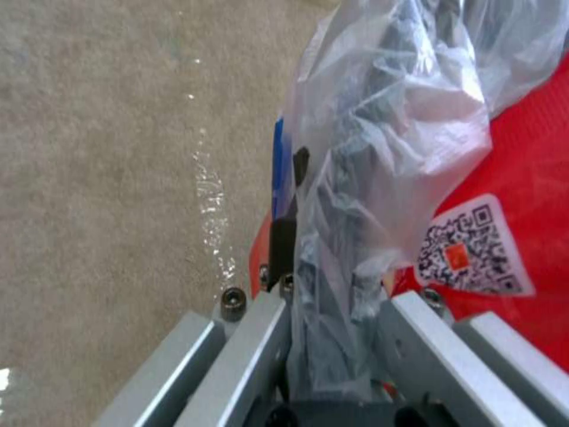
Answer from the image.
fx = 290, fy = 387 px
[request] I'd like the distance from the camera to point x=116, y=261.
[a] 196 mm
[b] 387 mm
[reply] b
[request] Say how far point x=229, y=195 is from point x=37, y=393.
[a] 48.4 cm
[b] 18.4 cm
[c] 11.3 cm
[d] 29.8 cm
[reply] d
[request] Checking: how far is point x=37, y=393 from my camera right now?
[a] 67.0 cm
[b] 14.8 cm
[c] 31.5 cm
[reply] c
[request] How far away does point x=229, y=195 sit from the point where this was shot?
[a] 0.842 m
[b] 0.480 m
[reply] b
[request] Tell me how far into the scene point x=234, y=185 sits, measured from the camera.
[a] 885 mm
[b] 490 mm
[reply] b
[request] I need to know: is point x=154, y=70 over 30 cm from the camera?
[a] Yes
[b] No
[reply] a
